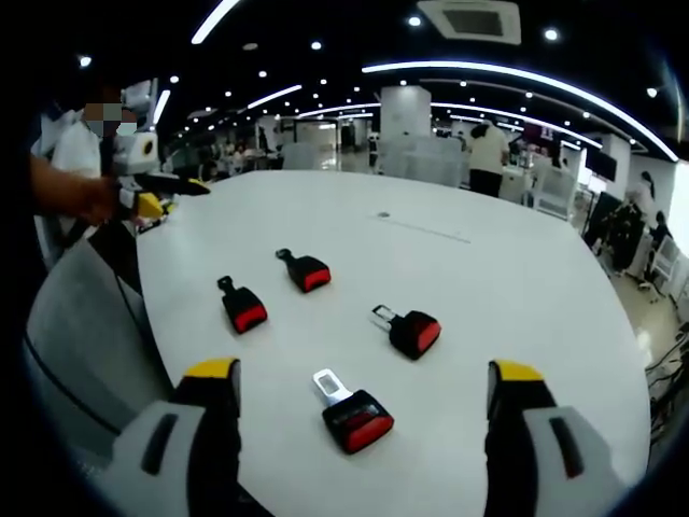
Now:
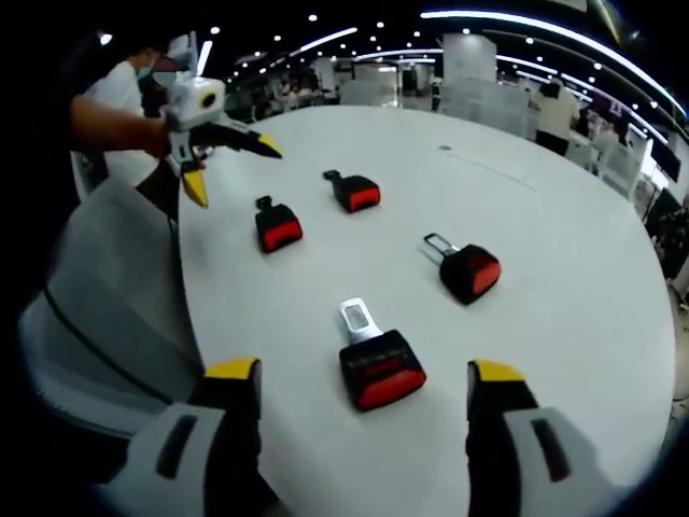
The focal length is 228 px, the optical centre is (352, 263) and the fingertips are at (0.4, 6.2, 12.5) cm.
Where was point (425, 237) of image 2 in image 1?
[374, 309]
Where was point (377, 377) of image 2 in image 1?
[356, 426]
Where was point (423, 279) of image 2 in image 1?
[376, 344]
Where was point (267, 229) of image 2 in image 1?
[237, 314]
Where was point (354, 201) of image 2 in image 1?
[308, 282]
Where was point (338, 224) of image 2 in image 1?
[296, 304]
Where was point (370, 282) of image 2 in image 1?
[333, 353]
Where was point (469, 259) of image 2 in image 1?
[413, 323]
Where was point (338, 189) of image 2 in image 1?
[292, 269]
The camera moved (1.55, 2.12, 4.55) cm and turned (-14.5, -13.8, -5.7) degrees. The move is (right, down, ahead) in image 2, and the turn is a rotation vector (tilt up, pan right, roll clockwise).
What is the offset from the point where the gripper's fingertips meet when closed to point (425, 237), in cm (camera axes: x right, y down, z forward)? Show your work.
Match in image 1: (374, 309)
Lens distortion: too large to triangulate
Estimated depth ≈ 23.2 cm
Right of the camera ≈ 7.8 cm
Down from the camera ≈ -2.7 cm
Offset = (right, down, depth) - fingertips = (7.8, -2.7, 23.2) - (0.4, 6.2, 12.5) = (7.4, -8.9, 10.7) cm
Between the fingers? no
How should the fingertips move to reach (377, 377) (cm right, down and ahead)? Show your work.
Match in image 1: (356, 426)
Lens distortion: too large to triangulate
Estimated depth ≈ 12.5 cm
Right of the camera ≈ 1.5 cm
Down from the camera ≈ 6.9 cm
Offset = (right, down, depth) - fingertips = (1.5, 6.9, 12.5) - (0.4, 6.2, 12.5) = (1.1, 0.7, 0.0) cm
Between the fingers? yes
